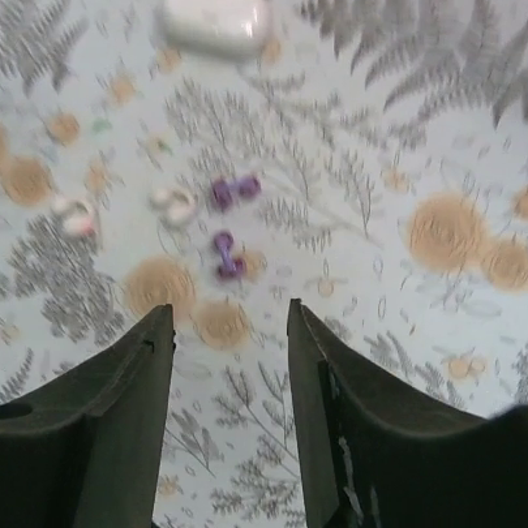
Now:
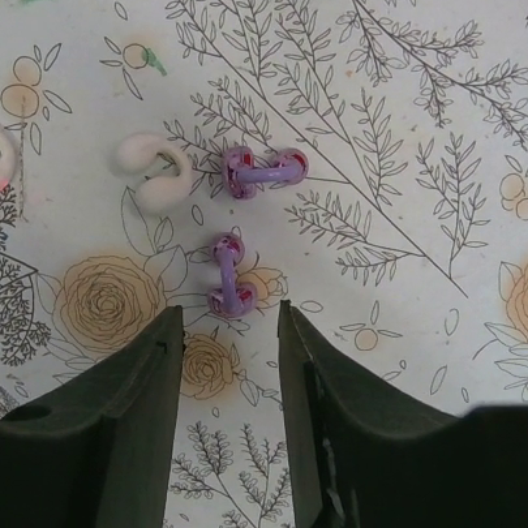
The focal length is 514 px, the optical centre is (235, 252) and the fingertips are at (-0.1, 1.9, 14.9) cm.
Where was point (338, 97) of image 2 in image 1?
[270, 145]
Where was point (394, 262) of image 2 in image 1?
[329, 234]
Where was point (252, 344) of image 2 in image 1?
[252, 304]
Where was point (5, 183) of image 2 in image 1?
[91, 228]
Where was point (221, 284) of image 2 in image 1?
[224, 267]
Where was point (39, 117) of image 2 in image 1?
[106, 189]
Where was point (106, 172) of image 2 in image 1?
[146, 212]
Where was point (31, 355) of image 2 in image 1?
[113, 336]
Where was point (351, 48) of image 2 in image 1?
[271, 119]
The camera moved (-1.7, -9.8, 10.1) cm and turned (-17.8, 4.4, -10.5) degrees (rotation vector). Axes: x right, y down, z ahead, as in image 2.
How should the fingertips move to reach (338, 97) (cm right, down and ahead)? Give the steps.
In image 1: (270, 145)
Lens distortion: small
Without the rotation = (270, 145) rotated by (17.8, -4.4, 10.5) degrees = (269, -32)
Parallax in y = -32 - 97 = -129 px
Pixels from centre = -32 - 252 = -284 px
Depth = (focal length * move down - pixels from centre * move ahead) / parallax = (514 * (-9.8) - (-284) * 10.1) / (-129) = (-5037.2 - (-2868.4)) / (-129) = -2168.8 / (-129) = 16.8 cm
Right of the camera = (x - centre x) * depth / focal length = (338 - 235) * 16.8 / 514 = 3.4 cm
Down from the camera = (y - centre y) * depth / focal length = (97 - 252) * 16.8 / 514 = -5.1 cm
From the fingertips = (right, down, depth) - fingertips = (3.4, -5.1, 16.8) - (-0.1, 1.9, 14.9) = (3.5, -7.0, 1.9) cm
Between the fingers? no
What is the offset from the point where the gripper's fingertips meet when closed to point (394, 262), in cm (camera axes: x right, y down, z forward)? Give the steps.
In image 1: (329, 234)
Lens distortion: small
Without the rotation = (329, 234) rotated by (17.8, -4.4, 10.5) degrees = (310, 84)
Parallax in y = 84 - 262 = -178 px
Pixels from centre = 84 - 252 = -168 px
Depth = (focal length * move down - pixels from centre * move ahead) / parallax = (514 * (-9.8) - (-168) * 10.1) / (-178) = (-5037.2 - (-1696.8)) / (-178) = -3340.4 / (-178) = 18.8 cm
Right of the camera = (x - centre x) * depth / focal length = (394 - 235) * 18.8 / 514 = 5.8 cm
Down from the camera = (y - centre y) * depth / focal length = (262 - 252) * 18.8 / 514 = 0.4 cm
From the fingertips = (right, down, depth) - fingertips = (5.8, 0.4, 18.8) - (-0.1, 1.9, 14.9) = (5.9, -1.5, 3.9) cm
Between the fingers? no
